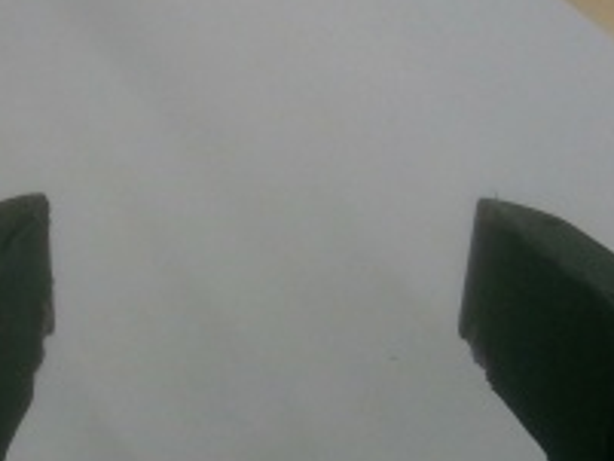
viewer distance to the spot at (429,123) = 0.298 m
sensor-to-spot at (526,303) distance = 0.090 m
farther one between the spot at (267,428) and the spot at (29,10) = The spot at (29,10)
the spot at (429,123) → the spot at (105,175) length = 0.143 m
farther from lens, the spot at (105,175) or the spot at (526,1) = The spot at (526,1)
